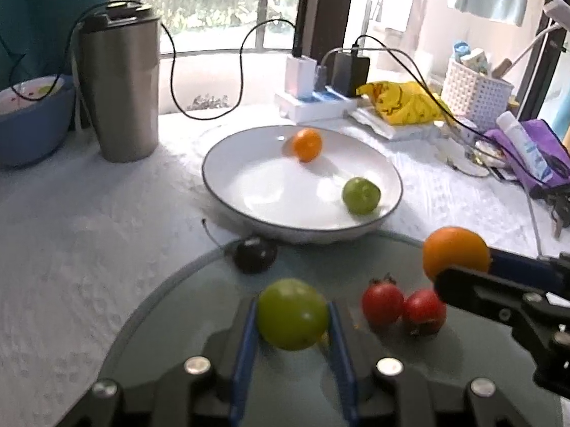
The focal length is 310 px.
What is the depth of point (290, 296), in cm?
11.4
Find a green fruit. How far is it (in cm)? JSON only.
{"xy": [291, 314], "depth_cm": 11.0}
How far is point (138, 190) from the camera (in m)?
0.268
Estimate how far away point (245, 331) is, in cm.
9.7
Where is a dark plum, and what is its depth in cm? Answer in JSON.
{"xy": [254, 254], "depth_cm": 20.0}
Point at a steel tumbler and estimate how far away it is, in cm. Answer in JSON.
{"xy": [117, 81], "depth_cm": 23.8}
